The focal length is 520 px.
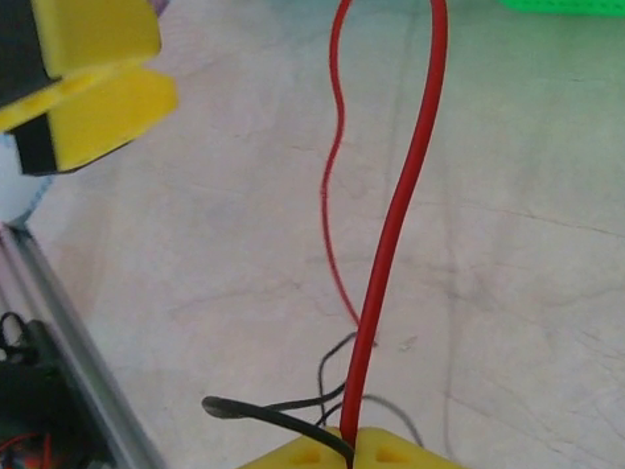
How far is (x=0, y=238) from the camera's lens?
2.172 ft

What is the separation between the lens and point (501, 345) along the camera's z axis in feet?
0.790

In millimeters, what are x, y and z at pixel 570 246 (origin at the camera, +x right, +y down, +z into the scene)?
(123, 6, 240)

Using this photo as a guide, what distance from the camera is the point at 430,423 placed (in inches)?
9.71

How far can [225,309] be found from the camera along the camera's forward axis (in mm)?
367

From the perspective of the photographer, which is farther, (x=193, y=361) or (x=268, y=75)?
(x=268, y=75)

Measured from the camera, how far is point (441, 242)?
283mm

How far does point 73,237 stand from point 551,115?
468 mm

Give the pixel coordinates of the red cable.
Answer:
(390, 234)

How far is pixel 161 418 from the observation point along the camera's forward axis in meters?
0.362

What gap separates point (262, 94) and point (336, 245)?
0.581 feet

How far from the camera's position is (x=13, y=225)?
2.228 feet

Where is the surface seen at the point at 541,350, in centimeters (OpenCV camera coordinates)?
(10.5, 5.3, 22.9)

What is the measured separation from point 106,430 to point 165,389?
6.7 cm

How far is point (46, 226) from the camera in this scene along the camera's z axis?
1.951 ft

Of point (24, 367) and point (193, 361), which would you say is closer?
point (193, 361)

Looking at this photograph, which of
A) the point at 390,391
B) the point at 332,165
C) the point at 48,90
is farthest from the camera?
the point at 332,165

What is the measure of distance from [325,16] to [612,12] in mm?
232
